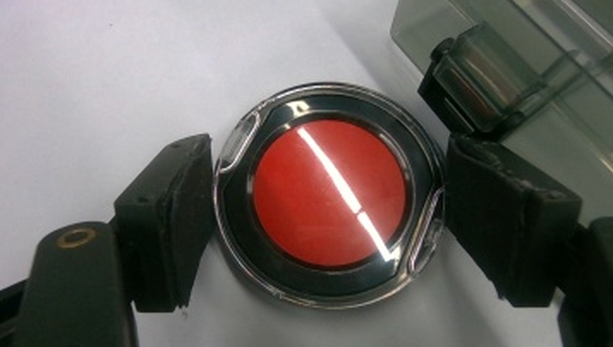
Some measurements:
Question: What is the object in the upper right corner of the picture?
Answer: A clear plastic box

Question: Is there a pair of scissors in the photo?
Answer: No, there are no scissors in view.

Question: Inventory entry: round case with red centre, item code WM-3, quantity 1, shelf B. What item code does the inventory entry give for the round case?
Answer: The item code is WM-3.

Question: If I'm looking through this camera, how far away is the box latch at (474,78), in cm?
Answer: Somewhere near 8.5 cm.

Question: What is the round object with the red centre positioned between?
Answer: It is between the two black gripper fingers.

